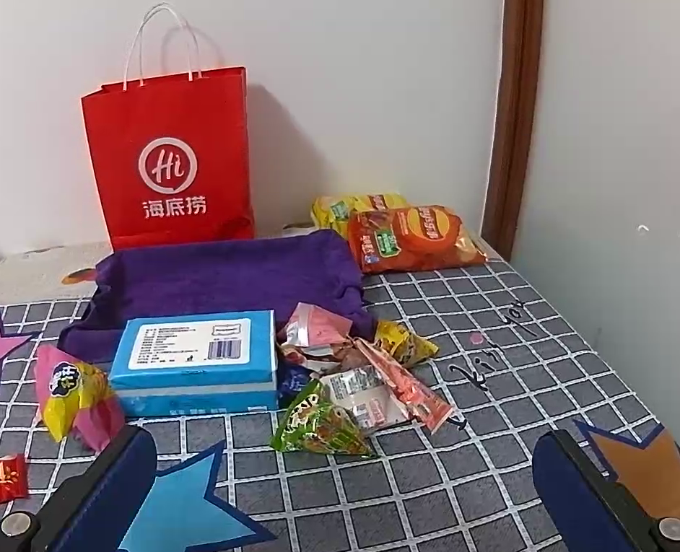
1. What's the depth of the orange crisp bag at (413, 239) in this frame?
[1] 24 inches
[2] 115 inches
[3] 53 inches
[1]
2. Which one is more distant from the lens: the spot at pixel (492, 474) or the spot at pixel (582, 508)?
[1] the spot at pixel (582, 508)
[2] the spot at pixel (492, 474)
[2]
3. What depth would a depth sensor at the camera report for the yellow bag at (355, 206)?
[1] 27 inches
[2] 56 inches
[1]
4. Range to the spot at pixel (665, 403)?
[1] 19 inches
[2] 30 inches
[3] 11 inches
[4] 49 inches
[1]
5. What's the as-the-crow-flies distance from the spot at pixel (432, 251) to the spot at pixel (445, 528)?
[1] 16 inches
[2] 7 inches
[1]
